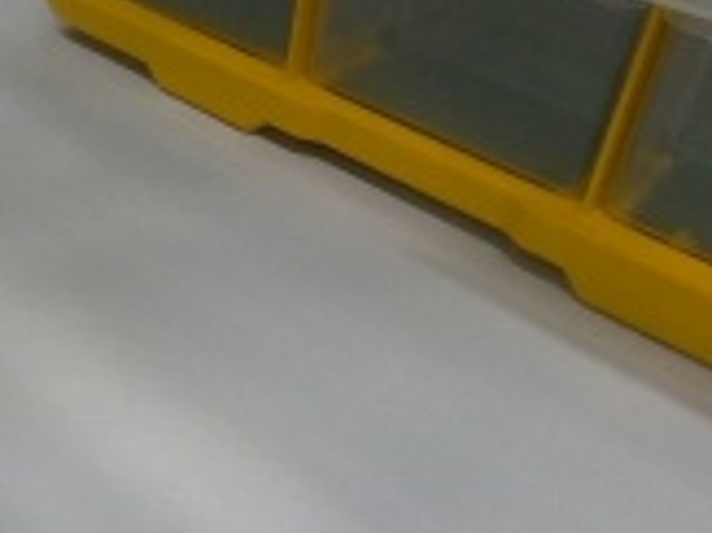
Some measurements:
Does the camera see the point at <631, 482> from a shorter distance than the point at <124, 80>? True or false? true
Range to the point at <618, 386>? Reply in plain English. Approximately 28.3 cm.
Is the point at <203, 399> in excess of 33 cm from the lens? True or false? false
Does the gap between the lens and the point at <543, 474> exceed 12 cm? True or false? true
